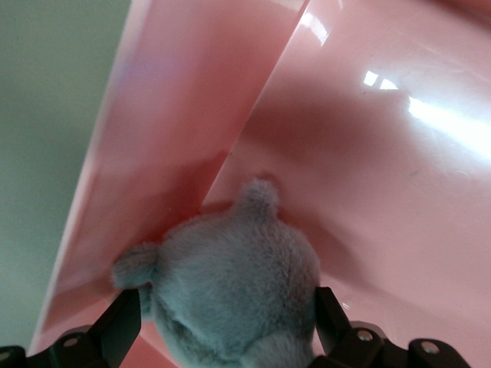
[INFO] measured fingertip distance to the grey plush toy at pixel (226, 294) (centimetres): 3.7
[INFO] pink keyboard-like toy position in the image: no pink keyboard-like toy in this image
